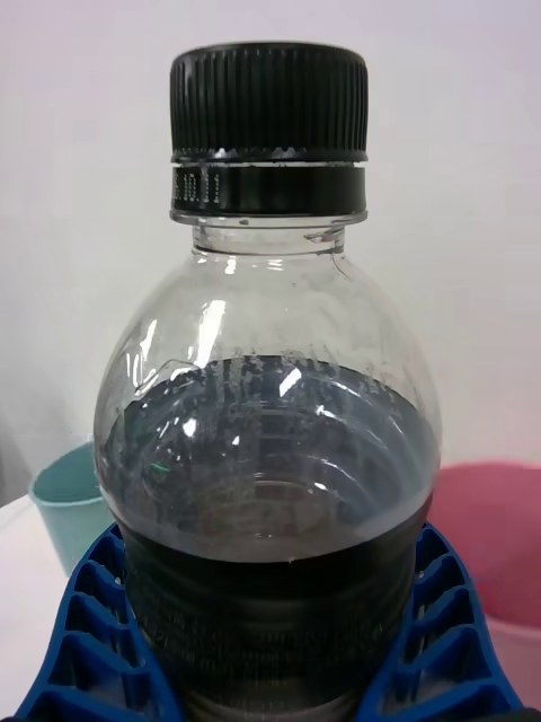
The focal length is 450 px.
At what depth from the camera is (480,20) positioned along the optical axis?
0.300m

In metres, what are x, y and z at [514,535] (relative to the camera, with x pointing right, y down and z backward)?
(0.202, 0.139, -0.357)

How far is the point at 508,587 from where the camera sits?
36.9 cm

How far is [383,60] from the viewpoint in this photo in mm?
344

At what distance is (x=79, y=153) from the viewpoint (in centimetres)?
63.7

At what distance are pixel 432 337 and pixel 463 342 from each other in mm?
27

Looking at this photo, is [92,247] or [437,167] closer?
[437,167]

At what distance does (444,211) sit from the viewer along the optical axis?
1.146 ft

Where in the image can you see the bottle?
(269, 451)

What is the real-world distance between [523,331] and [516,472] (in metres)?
0.112

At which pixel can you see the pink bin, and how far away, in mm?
[490, 542], 367 mm

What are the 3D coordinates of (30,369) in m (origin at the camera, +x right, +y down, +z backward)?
(-0.530, 0.011, -0.994)

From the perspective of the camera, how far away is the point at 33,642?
55.2 cm

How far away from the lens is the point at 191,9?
446mm

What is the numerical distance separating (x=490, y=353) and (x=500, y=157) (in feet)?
0.486

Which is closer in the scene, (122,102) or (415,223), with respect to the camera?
(415,223)

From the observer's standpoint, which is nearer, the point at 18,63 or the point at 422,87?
the point at 422,87

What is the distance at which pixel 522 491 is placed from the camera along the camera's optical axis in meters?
0.348

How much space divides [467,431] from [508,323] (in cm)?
10.6
